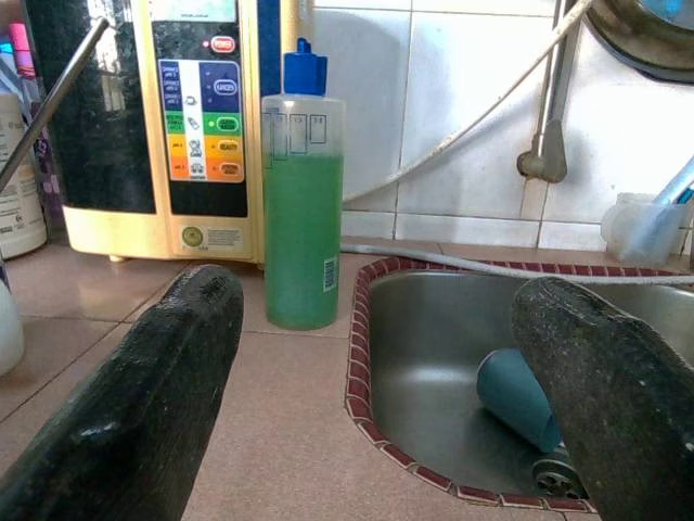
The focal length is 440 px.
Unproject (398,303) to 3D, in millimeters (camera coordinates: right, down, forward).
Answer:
(58, 51, 493)

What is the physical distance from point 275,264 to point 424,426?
10.72 inches

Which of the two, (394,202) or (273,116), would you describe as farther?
(394,202)

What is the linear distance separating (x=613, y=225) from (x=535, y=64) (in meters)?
0.227

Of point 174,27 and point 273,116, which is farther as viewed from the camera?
point 174,27

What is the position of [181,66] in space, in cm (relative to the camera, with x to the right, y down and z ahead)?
(-13.6, -15.7, 35.6)

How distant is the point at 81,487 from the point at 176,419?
0.67 inches

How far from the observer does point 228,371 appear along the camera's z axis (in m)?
0.092

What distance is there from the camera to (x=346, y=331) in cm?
34.7

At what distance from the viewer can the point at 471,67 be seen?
1.686 feet

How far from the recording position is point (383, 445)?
229 millimetres

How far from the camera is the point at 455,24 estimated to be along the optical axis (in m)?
0.501

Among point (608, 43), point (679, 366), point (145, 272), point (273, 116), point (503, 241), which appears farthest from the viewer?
point (503, 241)

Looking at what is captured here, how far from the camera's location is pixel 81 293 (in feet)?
1.259

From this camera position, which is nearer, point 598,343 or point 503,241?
point 598,343

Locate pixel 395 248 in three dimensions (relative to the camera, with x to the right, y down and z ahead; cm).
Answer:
(5.7, -1.2, 51.5)

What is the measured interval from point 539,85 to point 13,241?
0.601 m

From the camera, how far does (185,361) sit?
6.9 centimetres

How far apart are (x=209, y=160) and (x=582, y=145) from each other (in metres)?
0.444

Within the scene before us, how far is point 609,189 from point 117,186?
0.568 metres

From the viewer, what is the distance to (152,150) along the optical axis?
0.380 m

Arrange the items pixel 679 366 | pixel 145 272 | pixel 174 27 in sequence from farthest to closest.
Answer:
pixel 145 272 > pixel 174 27 > pixel 679 366

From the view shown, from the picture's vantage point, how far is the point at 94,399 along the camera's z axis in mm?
57
